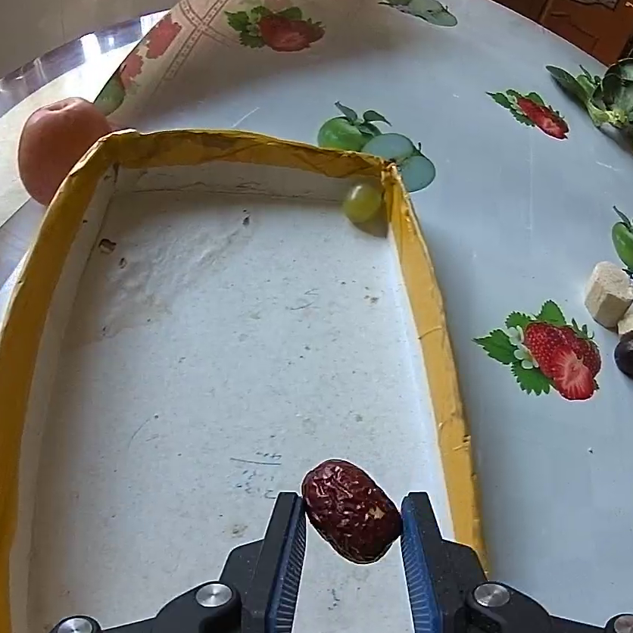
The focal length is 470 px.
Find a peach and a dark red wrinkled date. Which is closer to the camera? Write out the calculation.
Peach: at (60, 146), depth ~ 21.4 cm
Dark red wrinkled date: at (351, 521), depth ~ 11.4 cm
Compare the depths: 11.4 < 21.4
Closer: dark red wrinkled date
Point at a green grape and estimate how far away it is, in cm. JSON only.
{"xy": [363, 200], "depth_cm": 26.8}
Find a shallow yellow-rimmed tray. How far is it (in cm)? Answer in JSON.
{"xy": [0, 376], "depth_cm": 14.5}
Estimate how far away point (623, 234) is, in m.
0.34
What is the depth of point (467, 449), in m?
0.18
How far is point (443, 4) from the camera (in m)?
0.39
